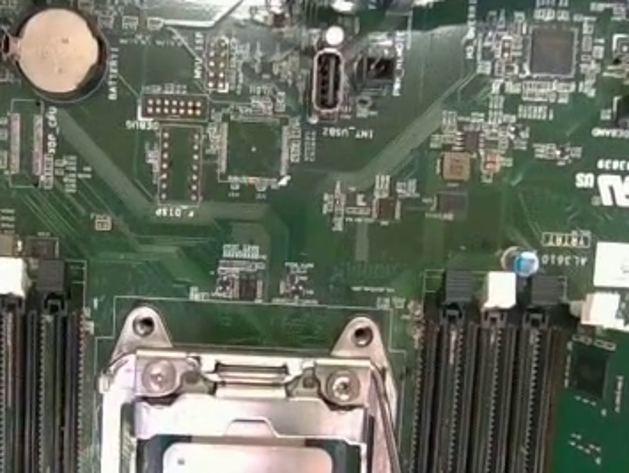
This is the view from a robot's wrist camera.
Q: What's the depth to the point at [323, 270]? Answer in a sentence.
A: Its depth is about 18.1 centimetres.
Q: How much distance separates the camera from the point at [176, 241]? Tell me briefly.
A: Approximately 17.7 centimetres.
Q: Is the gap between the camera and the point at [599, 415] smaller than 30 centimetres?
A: Yes
